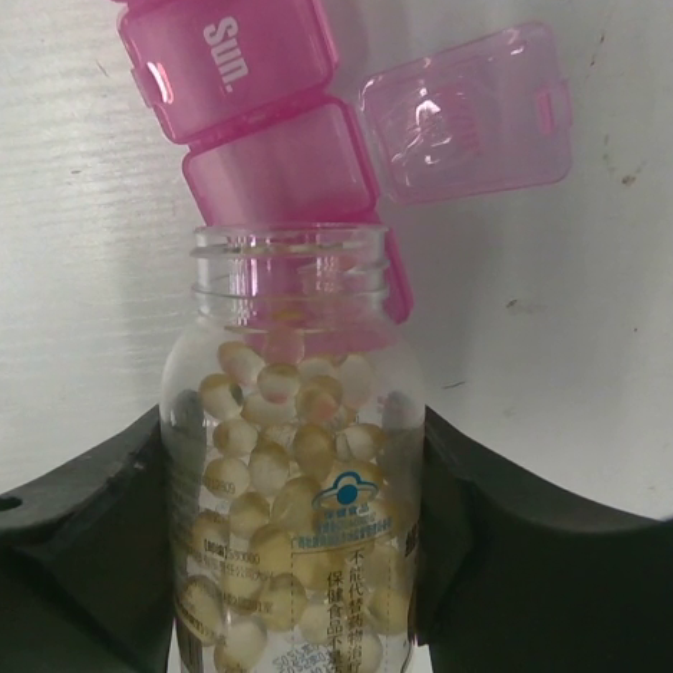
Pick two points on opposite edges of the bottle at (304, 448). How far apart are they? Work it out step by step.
Real span ~ 4.6 cm
Edges: (167, 448), (421, 448)
Apparent span = 421 - 167 = 254 px
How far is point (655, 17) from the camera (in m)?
0.127
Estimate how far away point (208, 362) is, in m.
0.093
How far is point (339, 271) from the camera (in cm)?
9.2
